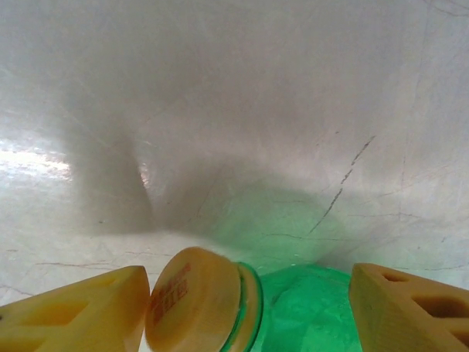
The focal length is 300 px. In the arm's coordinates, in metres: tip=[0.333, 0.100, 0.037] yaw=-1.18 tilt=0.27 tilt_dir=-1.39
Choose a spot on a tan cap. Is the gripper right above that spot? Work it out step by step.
Tan cap: pixel (192, 298)
Spot straight below the gripper: (248, 282)
Offset right in the image: about -0.017 m
Offset up in the image: about 0.011 m, ignoring height (the point only appears below the landing spot because of the viewpoint)
Image right, in the arm's axes = (cos(yaw), sin(yaw)) = (cos(-1.18), sin(-1.18)) = (0.381, -0.925)
Image up, in the arm's axes = (-sin(yaw), cos(yaw)) = (0.925, 0.381)
Move = offset right * image right + offset up * image up = -0.017 * (0.381, -0.925) + 0.011 * (0.925, 0.381) = (0.004, 0.020) m
New position = tip + move = (0.333, 0.100) + (0.004, 0.020) = (0.337, 0.120) m
Distance to move = sqrt(0.004^2 + 0.020^2) = 0.02040 m
Lined up (within 0.02 m)? 0.02040 >= 0.02, so no
